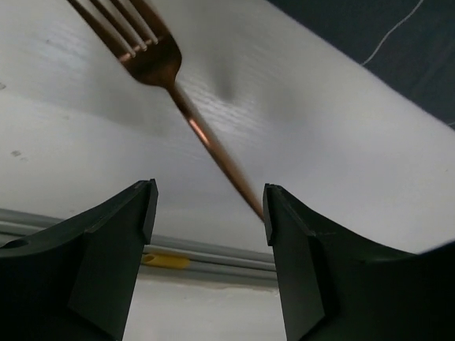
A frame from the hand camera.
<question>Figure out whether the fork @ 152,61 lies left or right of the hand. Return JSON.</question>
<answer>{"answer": "left"}</answer>
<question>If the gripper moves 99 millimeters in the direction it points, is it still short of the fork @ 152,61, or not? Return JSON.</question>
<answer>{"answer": false}</answer>
